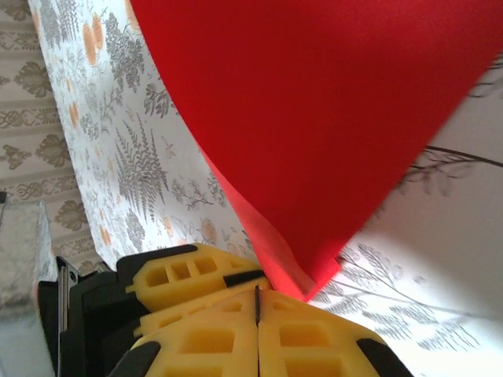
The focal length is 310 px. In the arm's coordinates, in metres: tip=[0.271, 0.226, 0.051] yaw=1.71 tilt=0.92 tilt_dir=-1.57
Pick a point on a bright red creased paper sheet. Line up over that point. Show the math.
Bright red creased paper sheet: at (310, 101)
Spot straight below the gripper: (335, 262)
Offset right in the picture ≈ -0.012 m
Offset up in the picture ≈ 0.057 m
Picture right, in the arm's axes = (cos(yaw), sin(yaw)) = (cos(1.71), sin(1.71)) = (-0.139, 0.990)
Picture up, in the arm's axes = (-sin(yaw), cos(yaw)) = (-0.990, -0.139)
Move = offset right * picture right + offset up * picture up = -0.012 * (-0.139, 0.990) + 0.057 * (-0.990, -0.139) = (-0.055, -0.020) m
Target = tip + move = (0.271, 0.226) + (-0.055, -0.020) = (0.216, 0.206) m
Distance to move = sqrt((-0.055)^2 + (-0.020)^2) = 0.059 m
Lined up before the move (within 0.02 m)? 0.059 >= 0.02, so no
